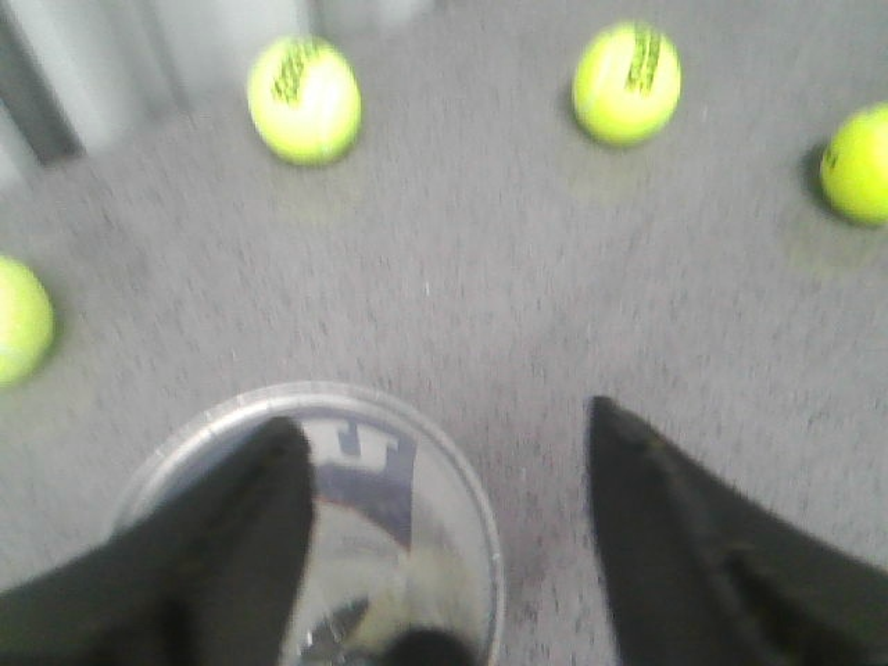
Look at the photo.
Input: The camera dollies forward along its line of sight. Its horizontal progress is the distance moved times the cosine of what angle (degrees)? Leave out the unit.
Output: 61
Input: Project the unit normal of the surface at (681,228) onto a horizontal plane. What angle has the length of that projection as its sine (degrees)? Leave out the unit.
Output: 0
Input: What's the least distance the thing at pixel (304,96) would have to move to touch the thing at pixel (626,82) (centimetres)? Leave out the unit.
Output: 13.9
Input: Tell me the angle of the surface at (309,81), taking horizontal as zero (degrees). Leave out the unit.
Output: 23
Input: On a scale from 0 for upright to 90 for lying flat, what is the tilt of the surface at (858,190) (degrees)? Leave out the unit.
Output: 4
